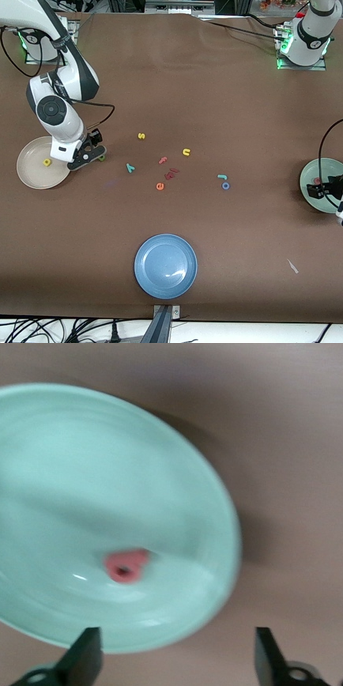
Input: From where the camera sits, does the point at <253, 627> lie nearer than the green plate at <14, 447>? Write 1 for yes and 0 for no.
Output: 0
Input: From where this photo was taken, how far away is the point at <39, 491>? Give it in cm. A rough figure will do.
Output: 21
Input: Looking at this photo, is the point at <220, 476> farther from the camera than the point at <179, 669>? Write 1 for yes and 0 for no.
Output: 0
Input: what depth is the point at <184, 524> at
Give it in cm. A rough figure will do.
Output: 21
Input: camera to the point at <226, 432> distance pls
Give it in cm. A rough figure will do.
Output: 18
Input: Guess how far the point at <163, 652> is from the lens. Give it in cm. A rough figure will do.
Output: 29
